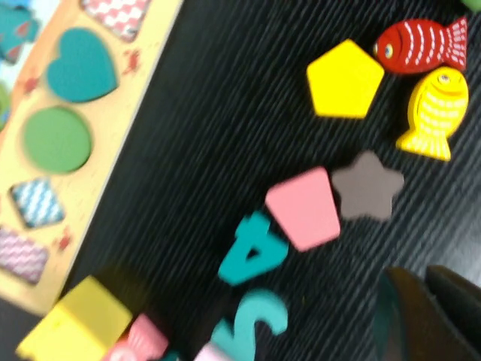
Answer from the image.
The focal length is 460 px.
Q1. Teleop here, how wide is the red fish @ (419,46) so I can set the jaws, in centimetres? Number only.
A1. 2.3

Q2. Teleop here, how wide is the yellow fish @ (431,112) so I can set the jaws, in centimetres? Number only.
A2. 2.4

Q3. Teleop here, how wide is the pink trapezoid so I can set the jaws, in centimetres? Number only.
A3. 3.0

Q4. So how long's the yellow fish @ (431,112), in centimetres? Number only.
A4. 4.0

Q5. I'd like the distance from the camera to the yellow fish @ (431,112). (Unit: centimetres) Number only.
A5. 20.7

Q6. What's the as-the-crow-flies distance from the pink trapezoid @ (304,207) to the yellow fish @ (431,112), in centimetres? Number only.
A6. 7.2

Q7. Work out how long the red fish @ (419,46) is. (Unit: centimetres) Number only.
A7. 4.0

